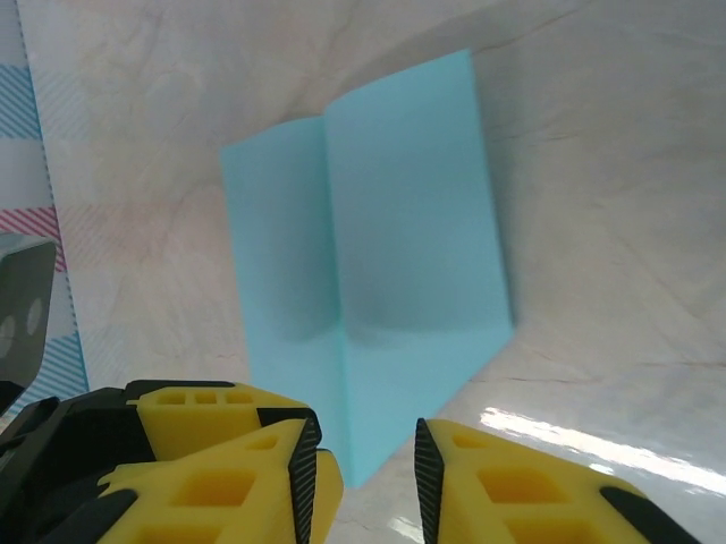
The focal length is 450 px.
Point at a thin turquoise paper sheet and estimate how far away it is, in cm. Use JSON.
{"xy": [371, 283], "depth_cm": 21.1}
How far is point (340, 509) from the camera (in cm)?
25.7
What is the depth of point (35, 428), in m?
0.145
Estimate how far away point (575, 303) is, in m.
0.150
